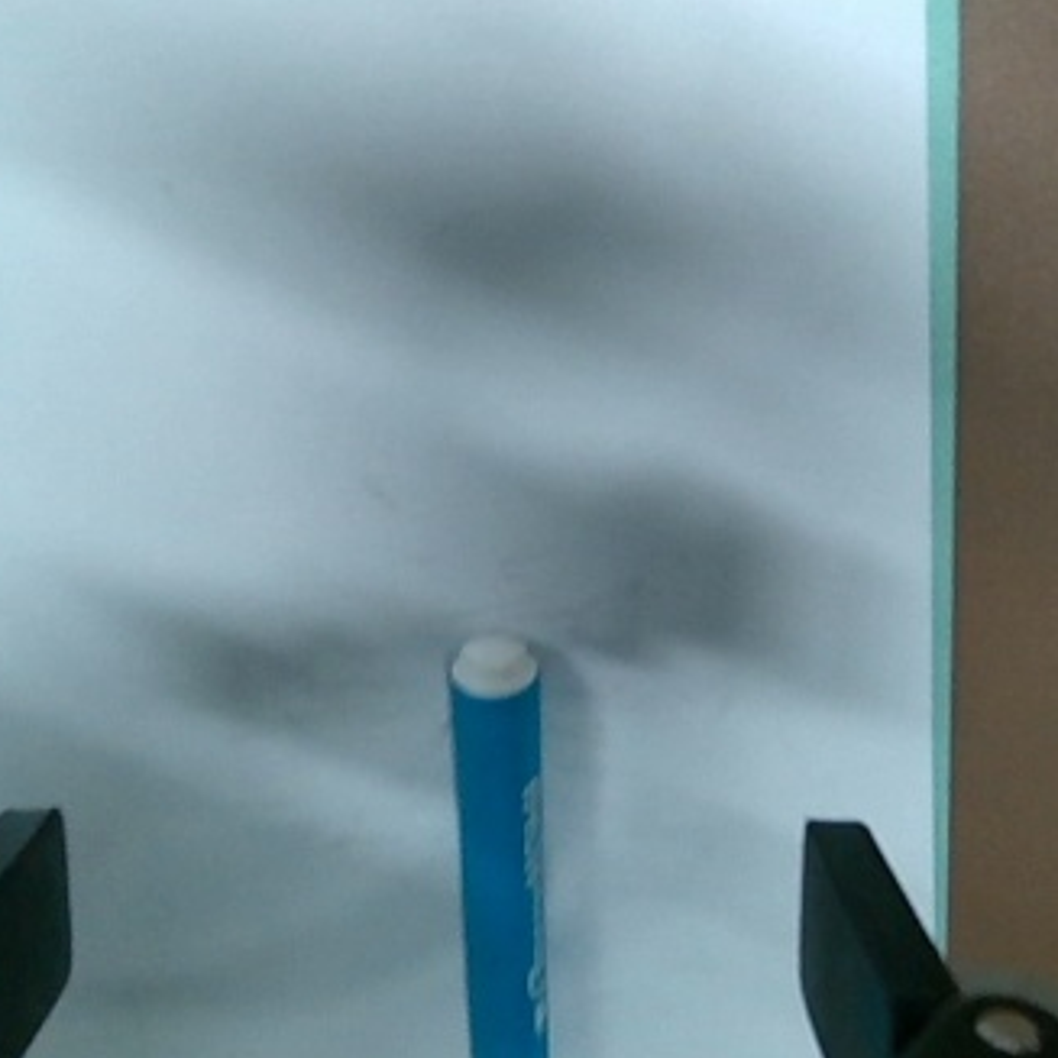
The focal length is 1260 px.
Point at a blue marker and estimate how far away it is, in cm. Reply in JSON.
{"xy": [496, 901], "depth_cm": 22.6}
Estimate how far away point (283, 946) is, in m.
0.249
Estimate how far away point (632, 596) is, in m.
0.226
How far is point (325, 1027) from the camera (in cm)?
25.4
